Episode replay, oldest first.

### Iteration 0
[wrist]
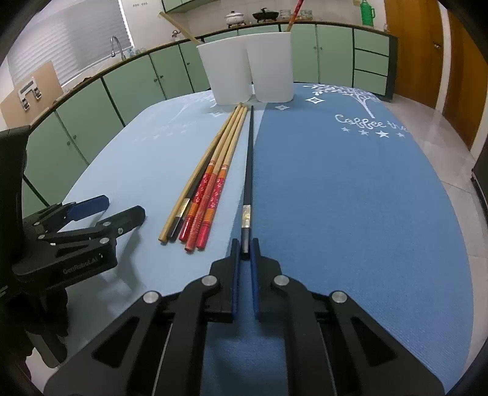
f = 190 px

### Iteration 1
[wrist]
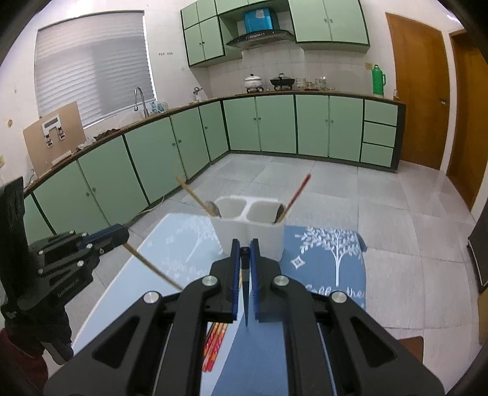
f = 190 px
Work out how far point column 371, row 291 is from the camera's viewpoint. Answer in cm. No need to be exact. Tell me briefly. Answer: Close to 70 centimetres.
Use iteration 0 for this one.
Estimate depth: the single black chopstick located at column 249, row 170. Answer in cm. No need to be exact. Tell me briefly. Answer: Around 17 centimetres.
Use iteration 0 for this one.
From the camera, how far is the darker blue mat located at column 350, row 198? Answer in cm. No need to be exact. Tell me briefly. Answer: That's 14 centimetres.
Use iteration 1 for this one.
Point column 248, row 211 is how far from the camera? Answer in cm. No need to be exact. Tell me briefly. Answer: Roughly 36 centimetres from the viewpoint.
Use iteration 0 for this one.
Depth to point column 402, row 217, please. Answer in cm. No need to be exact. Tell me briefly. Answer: It's about 11 centimetres away.
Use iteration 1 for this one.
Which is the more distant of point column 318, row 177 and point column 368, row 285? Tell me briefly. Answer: Point column 318, row 177.
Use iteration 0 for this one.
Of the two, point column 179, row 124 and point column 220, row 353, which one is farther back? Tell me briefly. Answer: Point column 179, row 124, I'd say.
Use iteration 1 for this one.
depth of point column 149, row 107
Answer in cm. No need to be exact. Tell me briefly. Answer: Close to 181 centimetres.
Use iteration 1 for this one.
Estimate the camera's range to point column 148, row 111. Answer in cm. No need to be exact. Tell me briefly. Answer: Approximately 172 centimetres.
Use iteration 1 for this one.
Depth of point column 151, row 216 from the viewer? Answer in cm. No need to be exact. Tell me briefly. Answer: 150 centimetres from the camera.
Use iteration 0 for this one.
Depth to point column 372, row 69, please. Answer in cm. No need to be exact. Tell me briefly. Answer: Its depth is about 117 centimetres.
